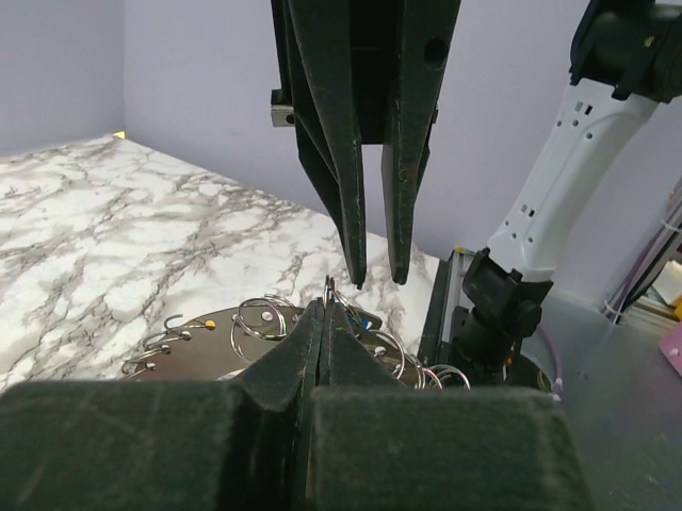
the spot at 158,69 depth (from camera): 0.81 meters
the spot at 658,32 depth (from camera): 0.32 meters
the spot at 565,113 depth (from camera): 0.38 meters
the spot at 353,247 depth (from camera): 0.15 meters
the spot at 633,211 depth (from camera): 0.68 meters
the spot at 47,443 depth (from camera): 0.03 meters
